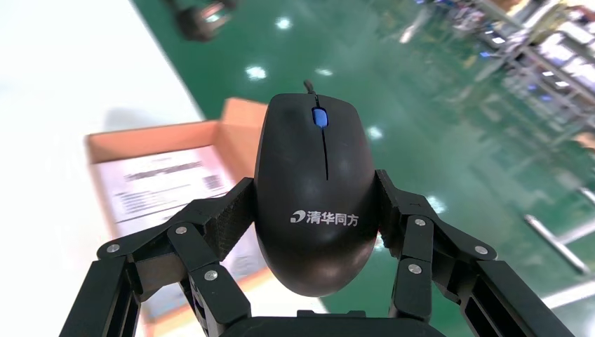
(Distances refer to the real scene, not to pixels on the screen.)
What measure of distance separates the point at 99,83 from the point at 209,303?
0.53 metres

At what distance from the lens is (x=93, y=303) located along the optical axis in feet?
0.25

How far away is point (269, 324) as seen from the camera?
6.8 cm

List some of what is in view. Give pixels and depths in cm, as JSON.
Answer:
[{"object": "black mouse", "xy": [319, 175], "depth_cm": 12.9}]

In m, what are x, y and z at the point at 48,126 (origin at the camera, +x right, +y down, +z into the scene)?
(-0.328, -0.060, 0.396)

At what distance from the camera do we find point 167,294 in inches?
12.58

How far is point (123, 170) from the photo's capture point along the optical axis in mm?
387

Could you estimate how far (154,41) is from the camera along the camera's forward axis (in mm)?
622

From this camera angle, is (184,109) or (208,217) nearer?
(208,217)

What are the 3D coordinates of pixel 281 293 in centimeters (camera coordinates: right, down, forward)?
(-2.3, 15.4, 38.7)

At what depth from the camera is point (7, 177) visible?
335 millimetres

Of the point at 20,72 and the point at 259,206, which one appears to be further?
the point at 20,72

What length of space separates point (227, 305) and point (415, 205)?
0.09 m

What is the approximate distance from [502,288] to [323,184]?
0.07 metres

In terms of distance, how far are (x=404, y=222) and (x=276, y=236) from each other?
52mm

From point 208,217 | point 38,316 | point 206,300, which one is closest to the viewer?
point 206,300

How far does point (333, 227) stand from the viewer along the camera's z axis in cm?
12.5

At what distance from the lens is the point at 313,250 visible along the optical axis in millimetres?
123
